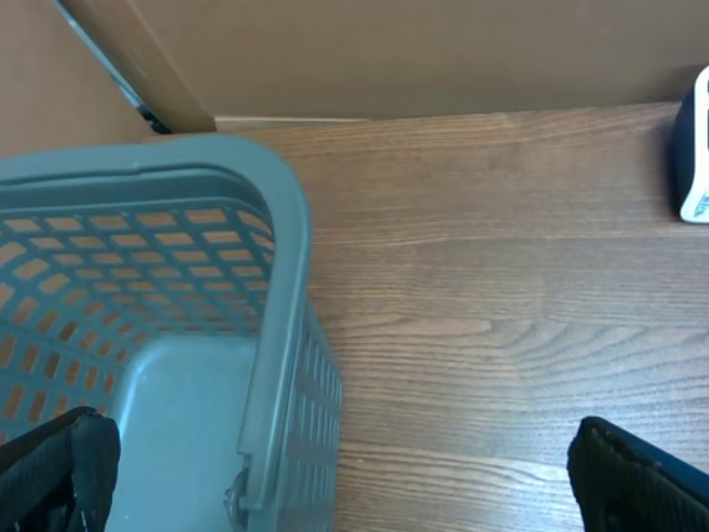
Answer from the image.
* **depth to the basket at pixel (278, 296):** 20.2 centimeters.
* **sensor-to-point (489, 266) distance:** 48.7 centimeters.
* **which farther point (672, 61) vs point (25, 346):** Point (672, 61).
* **estimated 3D distance, point (604, 92) to the basket at pixel (278, 296):** 50.2 centimeters.
* **point (491, 194) depth value:** 52.1 centimeters.
* **distance between point (313, 197) and point (386, 178):** 8.8 centimeters.
* **3D dist point (489, 266) to point (672, 61):** 27.9 centimeters.
